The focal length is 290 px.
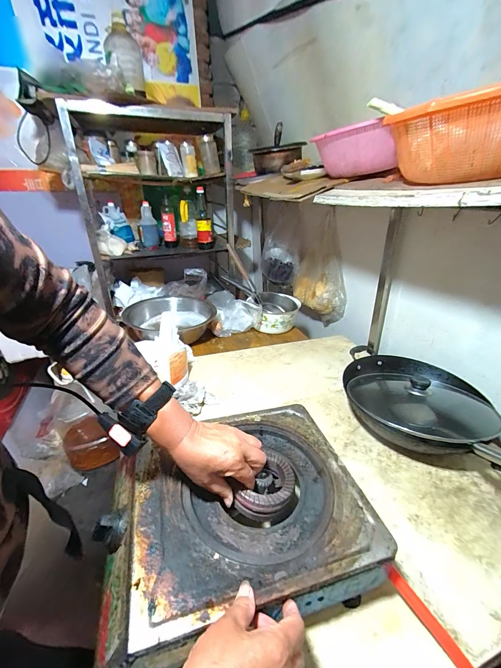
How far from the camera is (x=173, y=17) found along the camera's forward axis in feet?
4.667

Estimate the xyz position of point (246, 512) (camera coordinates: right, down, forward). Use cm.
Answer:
(-0.6, 25.6, 41.6)

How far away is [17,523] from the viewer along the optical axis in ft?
1.065

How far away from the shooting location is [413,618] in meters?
0.388

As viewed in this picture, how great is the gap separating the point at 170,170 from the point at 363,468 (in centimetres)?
138.3

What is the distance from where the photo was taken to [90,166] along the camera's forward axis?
3.754 ft

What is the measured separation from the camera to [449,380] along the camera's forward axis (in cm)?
75.9

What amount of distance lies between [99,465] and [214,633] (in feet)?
4.426

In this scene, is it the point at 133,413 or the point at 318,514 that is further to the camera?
the point at 318,514

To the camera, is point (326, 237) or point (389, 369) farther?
point (326, 237)

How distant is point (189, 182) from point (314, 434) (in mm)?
1232

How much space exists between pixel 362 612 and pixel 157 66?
208.8 centimetres

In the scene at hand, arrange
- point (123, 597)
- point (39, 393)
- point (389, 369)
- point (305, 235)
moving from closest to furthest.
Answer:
point (123, 597)
point (389, 369)
point (305, 235)
point (39, 393)

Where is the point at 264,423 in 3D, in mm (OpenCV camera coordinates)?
(27, 173, 557)

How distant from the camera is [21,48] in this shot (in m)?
1.264

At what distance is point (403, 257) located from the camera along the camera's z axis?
0.939m

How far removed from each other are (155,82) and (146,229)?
84.1 cm

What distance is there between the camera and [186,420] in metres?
0.403

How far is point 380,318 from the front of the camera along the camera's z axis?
1.038m

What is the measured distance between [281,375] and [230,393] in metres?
0.182

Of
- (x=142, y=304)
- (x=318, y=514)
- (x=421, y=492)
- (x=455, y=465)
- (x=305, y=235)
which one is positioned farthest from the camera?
(x=305, y=235)

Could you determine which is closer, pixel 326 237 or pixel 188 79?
pixel 326 237

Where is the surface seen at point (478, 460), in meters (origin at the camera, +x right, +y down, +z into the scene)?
(0.487, 0.271, 0.621)
